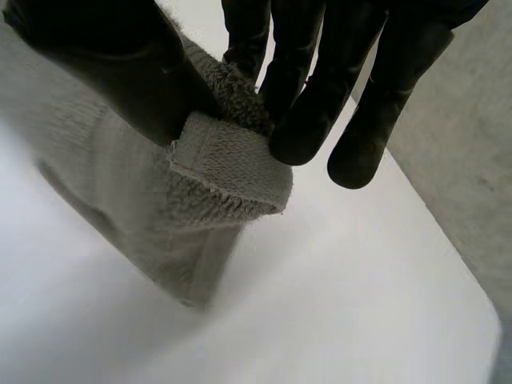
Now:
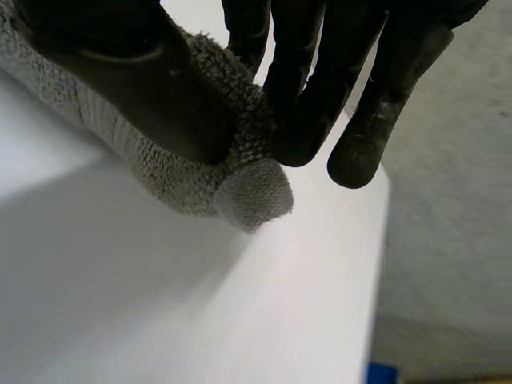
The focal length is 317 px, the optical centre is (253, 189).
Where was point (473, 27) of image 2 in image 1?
out of view
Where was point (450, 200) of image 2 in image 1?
out of view
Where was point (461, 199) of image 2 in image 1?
out of view
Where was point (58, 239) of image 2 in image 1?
out of view
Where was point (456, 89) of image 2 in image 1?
out of view
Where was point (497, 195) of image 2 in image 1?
out of view
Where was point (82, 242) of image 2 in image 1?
out of view
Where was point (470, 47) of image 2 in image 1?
out of view
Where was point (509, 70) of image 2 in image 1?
out of view
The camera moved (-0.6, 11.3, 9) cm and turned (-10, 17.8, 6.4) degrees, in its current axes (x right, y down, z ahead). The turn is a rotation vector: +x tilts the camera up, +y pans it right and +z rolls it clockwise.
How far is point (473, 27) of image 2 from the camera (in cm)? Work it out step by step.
Same point in image 1: out of view, so can't triangulate
Depth ~ 48.9 cm
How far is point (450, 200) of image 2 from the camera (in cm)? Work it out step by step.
Same point in image 1: out of view, so can't triangulate
Depth ~ 60.9 cm
